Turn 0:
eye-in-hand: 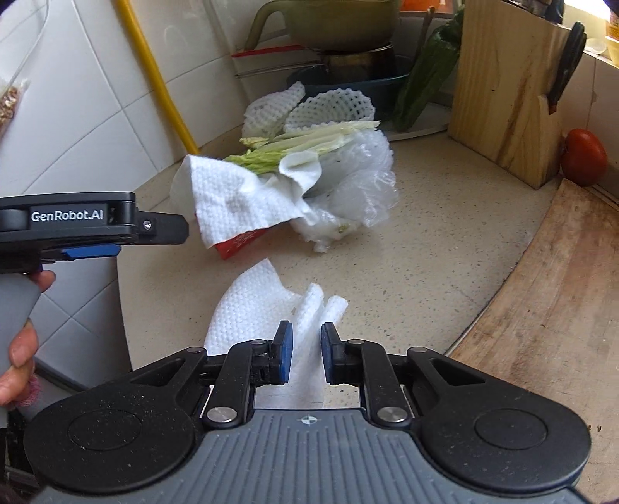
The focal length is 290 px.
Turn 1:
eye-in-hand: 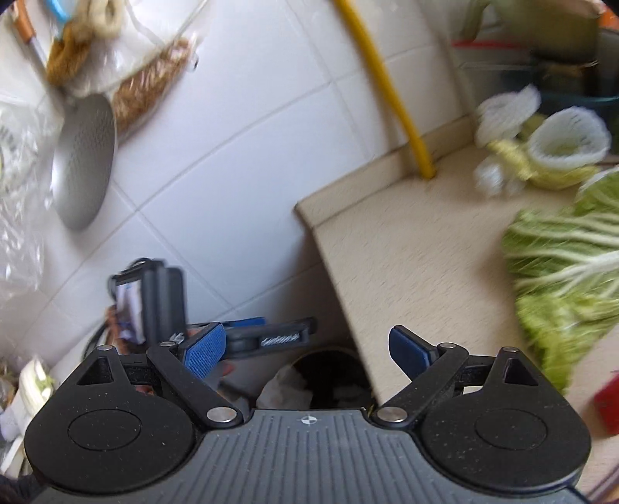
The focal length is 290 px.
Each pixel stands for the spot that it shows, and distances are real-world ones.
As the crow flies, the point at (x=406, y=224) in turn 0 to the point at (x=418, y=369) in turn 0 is 21 centimeters.
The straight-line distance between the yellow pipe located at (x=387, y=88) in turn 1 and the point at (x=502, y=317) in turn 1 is 30 centimeters.
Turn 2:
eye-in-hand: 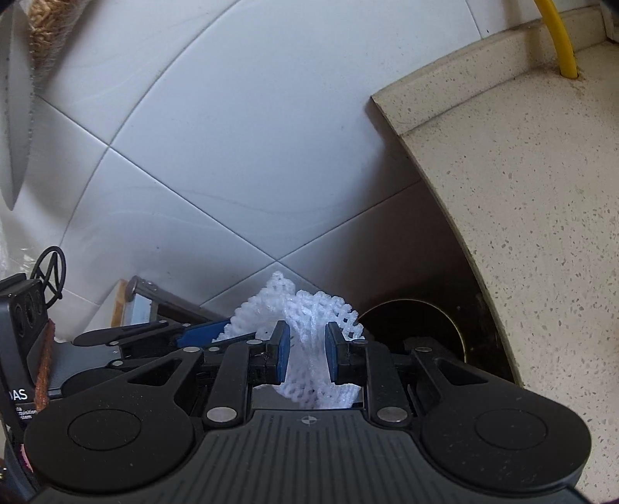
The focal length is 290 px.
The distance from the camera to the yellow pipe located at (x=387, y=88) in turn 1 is 32 centimeters.
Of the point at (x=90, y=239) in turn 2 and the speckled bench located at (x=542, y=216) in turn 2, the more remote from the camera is the point at (x=90, y=239) in turn 2.
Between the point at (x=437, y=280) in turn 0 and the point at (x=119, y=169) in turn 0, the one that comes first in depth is the point at (x=437, y=280) in turn 0.
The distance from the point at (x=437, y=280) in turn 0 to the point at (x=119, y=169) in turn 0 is 39 centimeters.
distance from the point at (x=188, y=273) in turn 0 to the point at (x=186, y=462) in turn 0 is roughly 29 centimeters
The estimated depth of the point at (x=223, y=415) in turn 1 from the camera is 6 centimeters.
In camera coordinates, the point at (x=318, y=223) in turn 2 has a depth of 33 centimeters.
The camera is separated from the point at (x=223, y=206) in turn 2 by 29 centimeters.
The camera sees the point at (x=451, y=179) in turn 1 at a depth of 35 centimeters.
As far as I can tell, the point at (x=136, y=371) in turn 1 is 8 centimeters from the camera.
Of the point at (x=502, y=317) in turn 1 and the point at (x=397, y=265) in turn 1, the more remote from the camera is the point at (x=397, y=265) in turn 1.
